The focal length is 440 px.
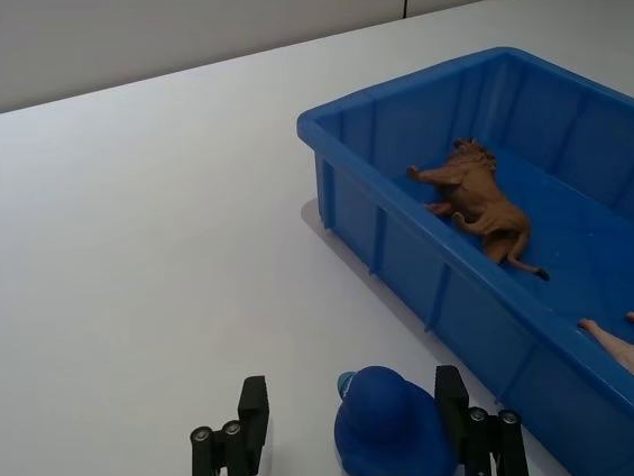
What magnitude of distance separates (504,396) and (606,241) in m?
0.135

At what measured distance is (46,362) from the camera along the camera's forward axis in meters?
0.212

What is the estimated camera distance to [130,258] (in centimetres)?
25.9

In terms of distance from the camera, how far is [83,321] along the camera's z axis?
0.228 m

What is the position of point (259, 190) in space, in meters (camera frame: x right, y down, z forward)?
(-0.039, -0.032, 0.302)

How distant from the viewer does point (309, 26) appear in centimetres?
48.6

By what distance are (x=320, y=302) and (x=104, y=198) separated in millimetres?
165

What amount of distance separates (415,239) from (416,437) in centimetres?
7.9

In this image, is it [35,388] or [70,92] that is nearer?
[35,388]

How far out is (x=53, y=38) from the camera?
372mm

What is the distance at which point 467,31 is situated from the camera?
504 mm

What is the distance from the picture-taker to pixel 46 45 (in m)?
0.372

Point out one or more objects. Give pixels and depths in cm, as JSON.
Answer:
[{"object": "dark-blue doll", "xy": [392, 428], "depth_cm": 14.7}]

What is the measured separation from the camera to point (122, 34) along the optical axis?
0.396 meters

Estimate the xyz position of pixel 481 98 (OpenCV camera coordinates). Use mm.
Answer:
(115, -98, 306)

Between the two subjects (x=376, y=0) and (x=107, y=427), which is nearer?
(x=107, y=427)

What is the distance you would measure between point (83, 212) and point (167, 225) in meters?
0.057

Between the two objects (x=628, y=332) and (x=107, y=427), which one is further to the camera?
(x=628, y=332)
